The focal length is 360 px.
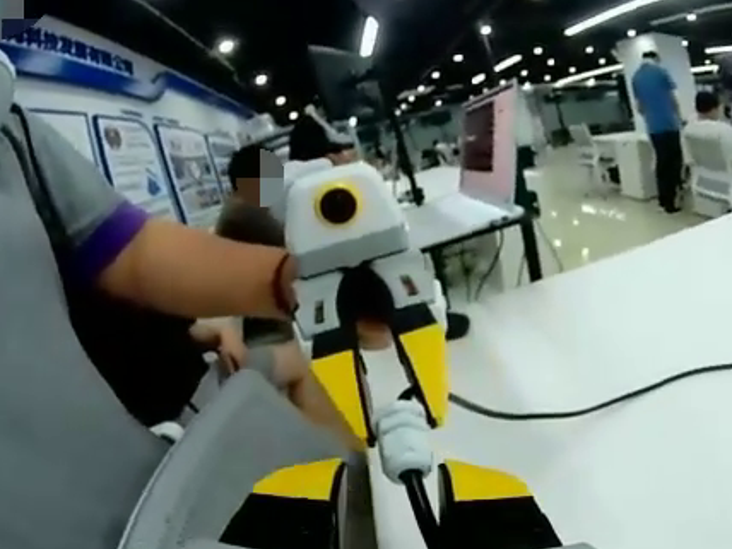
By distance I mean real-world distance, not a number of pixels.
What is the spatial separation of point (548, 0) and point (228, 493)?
5148 mm

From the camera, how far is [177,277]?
1.095ft

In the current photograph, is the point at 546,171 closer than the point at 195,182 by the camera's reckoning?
No

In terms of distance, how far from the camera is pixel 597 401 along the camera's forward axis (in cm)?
33.6

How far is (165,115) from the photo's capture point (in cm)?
222.1

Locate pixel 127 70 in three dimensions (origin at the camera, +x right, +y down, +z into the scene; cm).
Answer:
(-161.4, -138.5, 176.1)

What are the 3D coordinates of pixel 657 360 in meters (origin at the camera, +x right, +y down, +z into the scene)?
(0.375, 0.106, 0.346)

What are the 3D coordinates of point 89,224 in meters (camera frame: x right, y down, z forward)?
(-0.297, -0.056, 0.304)

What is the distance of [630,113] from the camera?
13.261 feet

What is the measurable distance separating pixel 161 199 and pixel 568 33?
562.2 centimetres

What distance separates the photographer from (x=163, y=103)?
2211 millimetres

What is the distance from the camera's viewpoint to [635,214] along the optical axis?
2834 millimetres

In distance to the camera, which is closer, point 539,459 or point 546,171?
point 539,459

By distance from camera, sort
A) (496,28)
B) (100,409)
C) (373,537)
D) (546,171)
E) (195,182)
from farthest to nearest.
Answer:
(546,171)
(496,28)
(195,182)
(373,537)
(100,409)

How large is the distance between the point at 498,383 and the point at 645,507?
257mm

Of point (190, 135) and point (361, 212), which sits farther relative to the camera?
point (190, 135)

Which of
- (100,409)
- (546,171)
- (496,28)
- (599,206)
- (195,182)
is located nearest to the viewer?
(100,409)

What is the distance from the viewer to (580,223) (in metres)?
3.092

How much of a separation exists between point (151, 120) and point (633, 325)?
107.59 inches

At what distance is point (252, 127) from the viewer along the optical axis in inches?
164.59

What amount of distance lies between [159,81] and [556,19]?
16.030 feet

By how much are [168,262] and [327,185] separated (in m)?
0.213

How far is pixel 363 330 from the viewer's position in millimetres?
257
